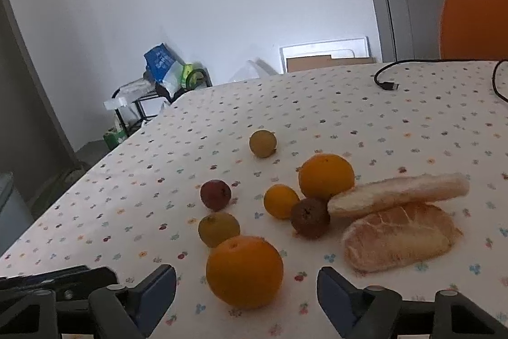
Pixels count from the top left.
Making a collage where they overlap and the real depth order is kept, which of the large orange @ (244, 270) or the dark red fruit @ (215, 194) goes in front? -> The large orange.
Ranking the objects by how close they appear to the image's bottom edge, closest first, does the large orange @ (244, 270) rank above the brown fruit @ (309, 218)? -> Yes.
If the photo were cut along a vertical line running between the brown fruit @ (309, 218) and the yellow-green fruit @ (218, 228), which piece would hold the brown fruit @ (309, 218), the right or left one? -> Right.
